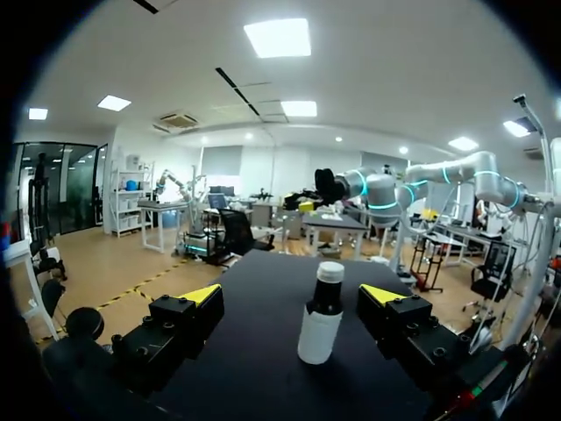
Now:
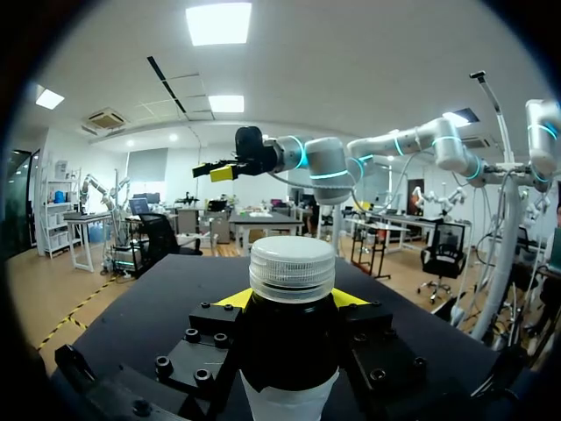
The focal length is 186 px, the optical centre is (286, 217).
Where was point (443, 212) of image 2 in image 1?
[502, 230]
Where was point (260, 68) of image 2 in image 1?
[328, 78]
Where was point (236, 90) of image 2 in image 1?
[307, 97]
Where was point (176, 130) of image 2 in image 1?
[251, 130]
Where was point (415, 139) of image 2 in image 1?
[459, 172]
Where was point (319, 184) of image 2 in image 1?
[374, 213]
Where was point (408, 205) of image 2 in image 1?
[474, 217]
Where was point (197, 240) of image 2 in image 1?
[272, 236]
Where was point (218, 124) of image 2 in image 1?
[292, 126]
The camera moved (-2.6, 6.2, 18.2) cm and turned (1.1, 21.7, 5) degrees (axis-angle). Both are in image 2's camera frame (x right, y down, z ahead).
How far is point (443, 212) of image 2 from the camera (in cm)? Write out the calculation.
In image 1: (502, 230)
Lens distortion: too large to triangulate
Estimated depth ≈ 292.3 cm
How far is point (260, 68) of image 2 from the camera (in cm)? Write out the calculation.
In image 1: (328, 78)
Lens distortion: too large to triangulate
Estimated depth ≈ 160.0 cm
